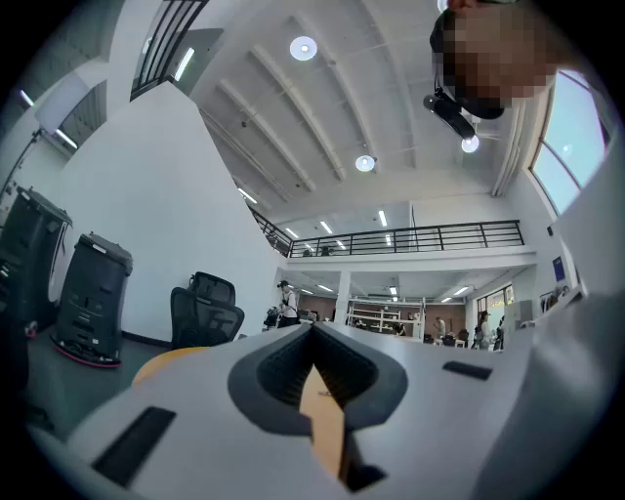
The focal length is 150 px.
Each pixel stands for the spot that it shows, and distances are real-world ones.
point-to-point distance the spot at pixel (237,156)–the spot at pixel (436,257)	26 feet.
camera depth of the spot at pixel (304,272)	20 feet.
range to the spot at pixel (236,308)	3 feet.
